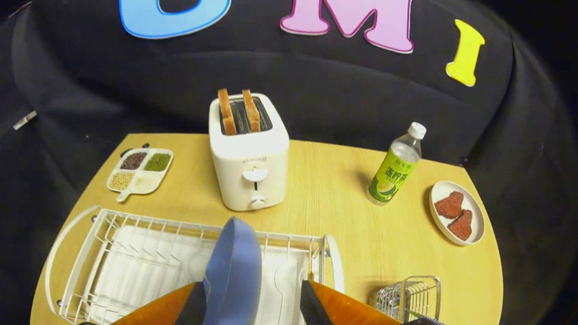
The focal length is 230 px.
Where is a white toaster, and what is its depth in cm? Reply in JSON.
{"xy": [248, 153], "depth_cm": 30.7}
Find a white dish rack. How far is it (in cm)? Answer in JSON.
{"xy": [141, 257], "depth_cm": 33.2}
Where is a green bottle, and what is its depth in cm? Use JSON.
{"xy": [405, 151], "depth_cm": 32.2}
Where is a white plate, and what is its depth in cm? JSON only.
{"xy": [442, 188], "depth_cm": 42.6}
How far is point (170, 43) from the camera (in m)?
0.390
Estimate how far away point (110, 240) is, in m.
0.347
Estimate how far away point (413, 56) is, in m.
0.359
